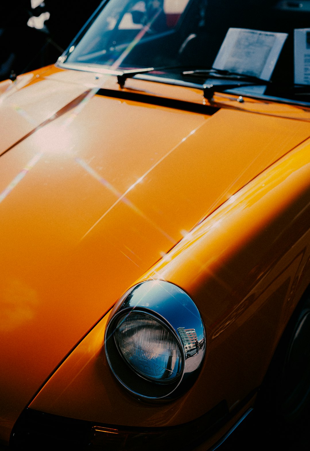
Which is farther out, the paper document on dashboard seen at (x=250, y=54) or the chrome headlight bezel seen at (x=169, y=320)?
the paper document on dashboard
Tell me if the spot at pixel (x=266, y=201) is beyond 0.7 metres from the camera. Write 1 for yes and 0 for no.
1
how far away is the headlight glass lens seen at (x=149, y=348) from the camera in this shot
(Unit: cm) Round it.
roughly 136 centimetres
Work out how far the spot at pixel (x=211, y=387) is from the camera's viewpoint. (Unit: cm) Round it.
roughly 138 centimetres
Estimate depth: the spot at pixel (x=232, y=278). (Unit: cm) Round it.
roughly 141 centimetres
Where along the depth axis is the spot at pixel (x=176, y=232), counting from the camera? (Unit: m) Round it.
roughly 1.54 metres
